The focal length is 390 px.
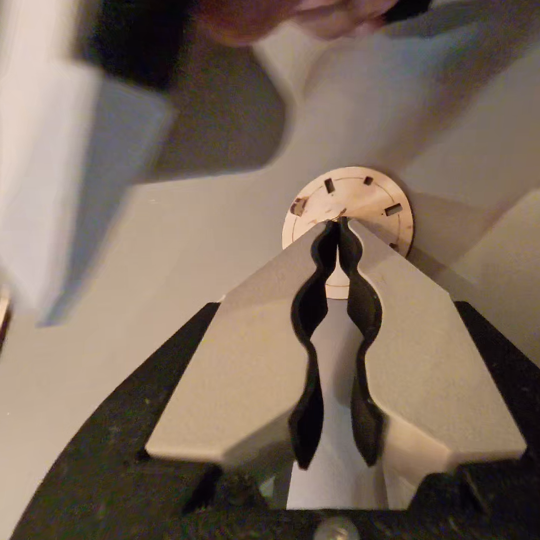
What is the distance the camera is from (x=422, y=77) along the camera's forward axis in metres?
0.149

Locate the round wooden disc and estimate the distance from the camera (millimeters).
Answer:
(349,199), 152 millimeters

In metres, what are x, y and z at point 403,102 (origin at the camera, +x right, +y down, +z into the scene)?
(0.055, -0.067, 0.151)

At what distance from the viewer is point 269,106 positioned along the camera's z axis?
99mm

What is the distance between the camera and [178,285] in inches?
7.35

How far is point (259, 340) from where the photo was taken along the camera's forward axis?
8.8cm

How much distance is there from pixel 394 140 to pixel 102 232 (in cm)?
11.4

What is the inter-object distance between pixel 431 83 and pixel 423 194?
0.154 ft

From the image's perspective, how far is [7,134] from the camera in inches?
2.81

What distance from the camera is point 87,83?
6.0cm

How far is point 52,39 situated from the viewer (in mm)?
59

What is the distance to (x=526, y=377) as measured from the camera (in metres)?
0.069

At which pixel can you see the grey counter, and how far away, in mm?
(79, 389), 201 mm

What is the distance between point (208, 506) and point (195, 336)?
3.7 centimetres

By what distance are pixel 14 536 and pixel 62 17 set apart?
70mm

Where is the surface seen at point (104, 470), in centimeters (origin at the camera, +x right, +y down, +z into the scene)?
(-2.5, 3.2, 6.8)
